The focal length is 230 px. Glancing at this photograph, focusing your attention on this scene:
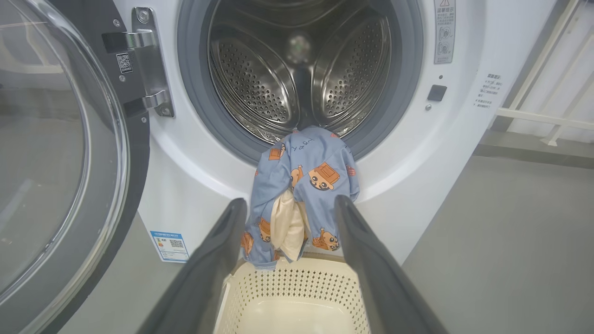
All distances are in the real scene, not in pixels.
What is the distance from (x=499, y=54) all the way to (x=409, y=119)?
0.437 ft

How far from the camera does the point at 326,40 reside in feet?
1.90

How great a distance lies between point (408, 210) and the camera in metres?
0.44

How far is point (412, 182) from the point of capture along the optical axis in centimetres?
39.9

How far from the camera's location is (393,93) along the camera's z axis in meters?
0.33

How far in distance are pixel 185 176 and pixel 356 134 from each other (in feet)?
1.01

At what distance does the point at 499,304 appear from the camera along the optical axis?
0.56 metres

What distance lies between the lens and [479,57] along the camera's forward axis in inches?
11.18

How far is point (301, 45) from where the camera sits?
0.59m

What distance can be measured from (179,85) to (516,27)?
17.73 inches

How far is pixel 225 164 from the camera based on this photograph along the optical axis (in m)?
0.40

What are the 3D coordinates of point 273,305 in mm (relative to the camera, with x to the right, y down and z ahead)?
(-55, 286, 513)

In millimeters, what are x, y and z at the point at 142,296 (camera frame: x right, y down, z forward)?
(-347, 259, 494)

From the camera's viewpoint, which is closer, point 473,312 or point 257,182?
point 257,182

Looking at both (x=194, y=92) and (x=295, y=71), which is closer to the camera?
(x=194, y=92)

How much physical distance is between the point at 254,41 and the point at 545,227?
1.22 meters

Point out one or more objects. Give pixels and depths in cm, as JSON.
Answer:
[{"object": "big white washing machine", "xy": [194, 176], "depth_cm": 39.4}, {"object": "light blue cartoon-printed clothes", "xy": [315, 171], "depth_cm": 36.3}, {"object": "cream perforated basket", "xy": [297, 282], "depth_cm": 50.4}]

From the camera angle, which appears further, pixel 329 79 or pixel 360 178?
pixel 329 79
